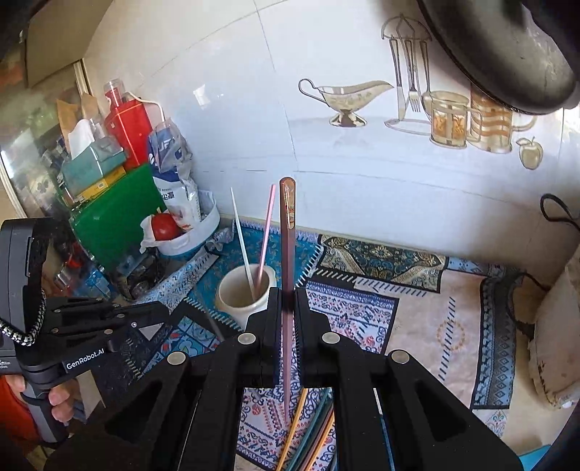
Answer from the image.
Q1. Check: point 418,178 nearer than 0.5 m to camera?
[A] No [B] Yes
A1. B

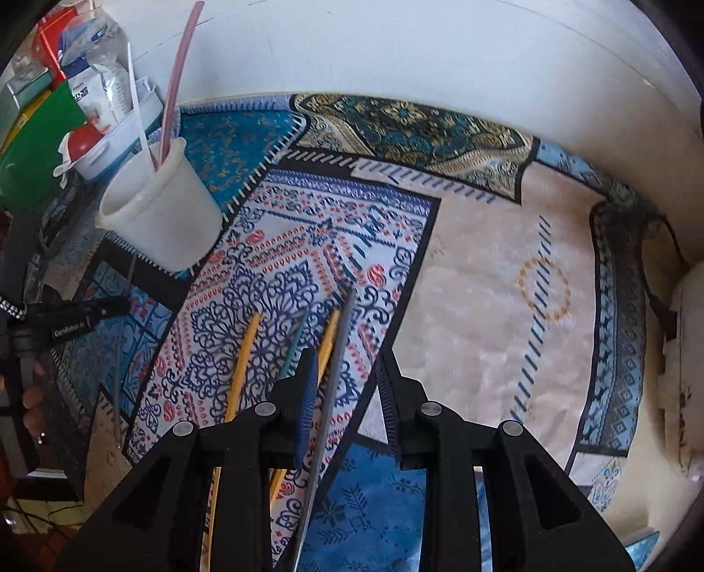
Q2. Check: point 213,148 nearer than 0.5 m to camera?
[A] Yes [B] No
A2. A

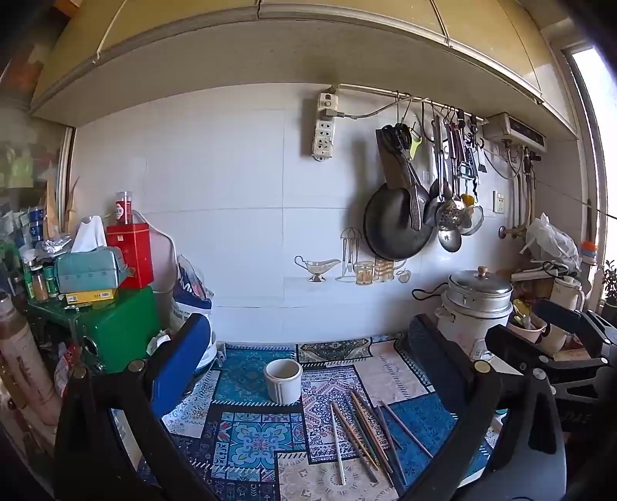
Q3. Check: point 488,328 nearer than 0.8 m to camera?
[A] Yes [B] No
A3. A

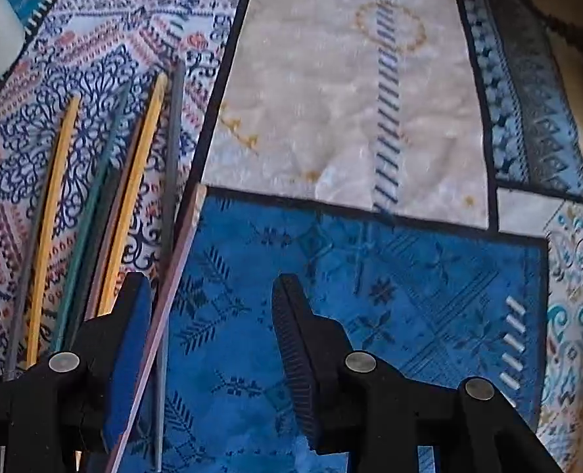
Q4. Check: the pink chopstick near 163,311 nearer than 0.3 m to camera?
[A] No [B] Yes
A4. B

